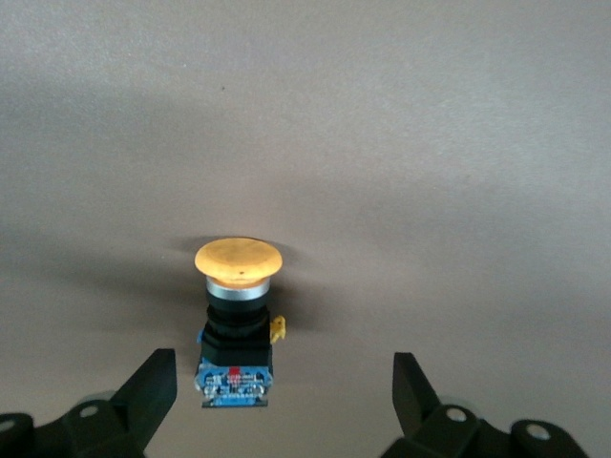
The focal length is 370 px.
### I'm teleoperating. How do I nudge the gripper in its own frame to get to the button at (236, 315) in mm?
Left: 22 millimetres, up: 25 millimetres, forward: 3 millimetres

